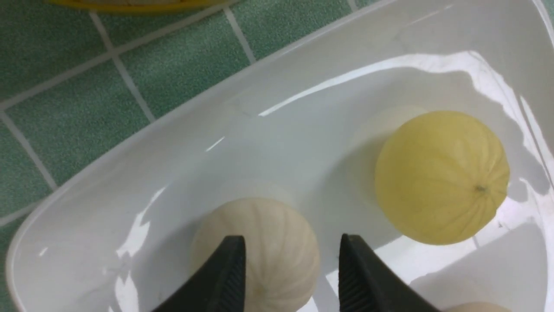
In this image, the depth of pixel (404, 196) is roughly 15 cm.
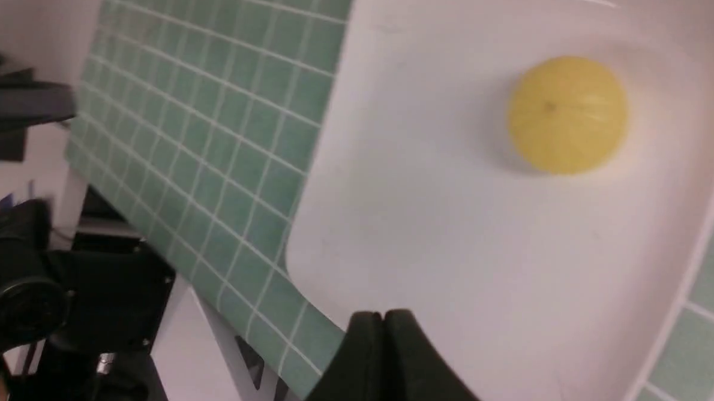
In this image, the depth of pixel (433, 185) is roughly 35 cm.
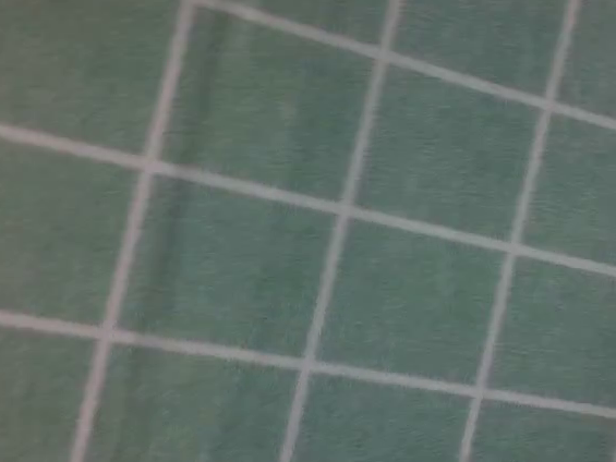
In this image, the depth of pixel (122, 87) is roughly 23 cm.
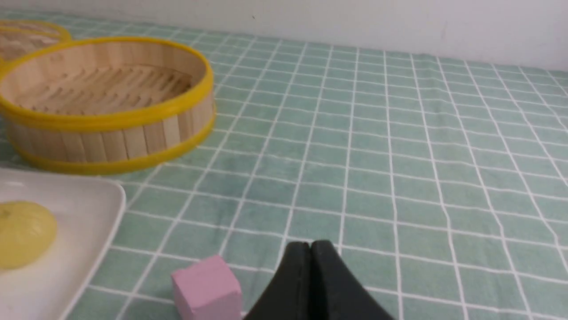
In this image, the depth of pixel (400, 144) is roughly 51 cm.
